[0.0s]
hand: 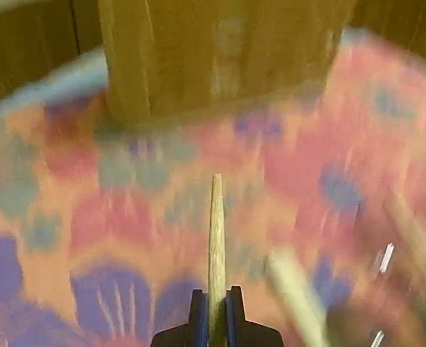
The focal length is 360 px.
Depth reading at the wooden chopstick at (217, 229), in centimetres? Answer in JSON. {"estimate_cm": 14.7}
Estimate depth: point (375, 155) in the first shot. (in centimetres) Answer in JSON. {"estimate_cm": 25.2}
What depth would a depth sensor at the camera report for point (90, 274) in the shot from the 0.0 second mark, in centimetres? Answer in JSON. {"estimate_cm": 17.3}
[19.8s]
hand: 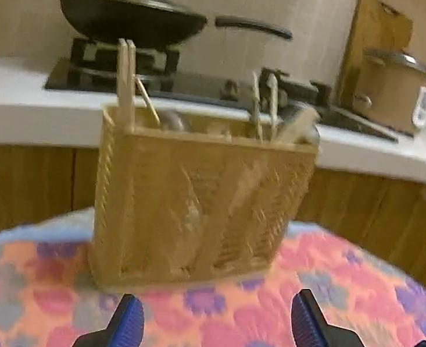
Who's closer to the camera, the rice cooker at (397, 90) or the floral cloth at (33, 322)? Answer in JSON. {"estimate": "floral cloth"}
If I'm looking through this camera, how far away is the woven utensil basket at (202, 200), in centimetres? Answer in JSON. {"estimate_cm": 28.2}
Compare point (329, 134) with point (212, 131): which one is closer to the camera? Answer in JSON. {"estimate": "point (212, 131)"}
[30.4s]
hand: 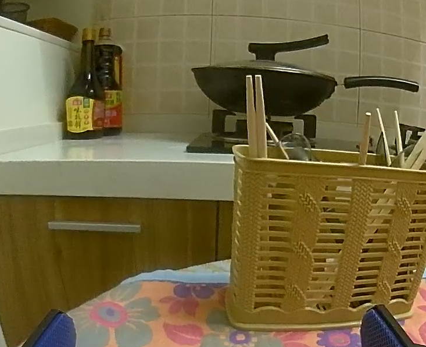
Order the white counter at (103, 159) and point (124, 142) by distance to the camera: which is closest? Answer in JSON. {"estimate": "white counter at (103, 159)"}
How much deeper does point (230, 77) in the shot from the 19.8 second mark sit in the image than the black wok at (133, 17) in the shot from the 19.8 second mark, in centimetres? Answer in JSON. {"estimate_cm": 52.8}
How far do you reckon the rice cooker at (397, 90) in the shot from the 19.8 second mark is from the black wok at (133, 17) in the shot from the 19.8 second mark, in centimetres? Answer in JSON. {"estimate_cm": 79.8}
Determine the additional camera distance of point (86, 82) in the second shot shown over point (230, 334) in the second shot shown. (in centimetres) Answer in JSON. {"estimate_cm": 25.8}
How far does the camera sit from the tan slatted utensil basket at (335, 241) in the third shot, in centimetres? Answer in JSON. {"estimate_cm": 26.7}
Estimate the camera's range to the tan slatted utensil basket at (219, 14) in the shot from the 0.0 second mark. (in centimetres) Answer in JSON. {"estimate_cm": 20.2}
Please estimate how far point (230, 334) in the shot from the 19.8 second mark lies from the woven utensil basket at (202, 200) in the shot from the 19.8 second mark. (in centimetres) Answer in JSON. {"estimate_cm": 11.4}
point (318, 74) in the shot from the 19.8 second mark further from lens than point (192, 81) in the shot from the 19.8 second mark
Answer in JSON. {"estimate": true}
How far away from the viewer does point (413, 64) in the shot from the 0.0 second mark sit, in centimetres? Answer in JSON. {"estimate_cm": 37.9}
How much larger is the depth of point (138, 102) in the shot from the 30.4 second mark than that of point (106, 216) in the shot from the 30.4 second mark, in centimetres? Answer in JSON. {"estimate_cm": 55.9}
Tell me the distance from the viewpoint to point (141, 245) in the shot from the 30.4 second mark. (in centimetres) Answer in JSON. {"estimate_cm": 49.2}
